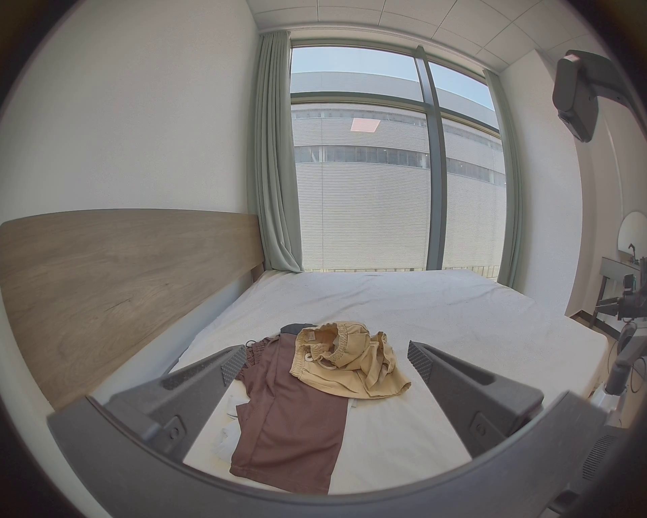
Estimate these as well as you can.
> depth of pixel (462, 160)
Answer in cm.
132.1 cm from the camera.
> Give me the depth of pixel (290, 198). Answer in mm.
Its depth is about 1306 mm.
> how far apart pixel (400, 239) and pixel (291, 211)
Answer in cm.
Roughly 103.6 cm.
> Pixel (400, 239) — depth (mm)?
Estimated at 1572 mm.
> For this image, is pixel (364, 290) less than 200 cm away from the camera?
Yep.
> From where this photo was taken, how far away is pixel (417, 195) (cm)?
The camera is 149.5 cm from pixel (417, 195).
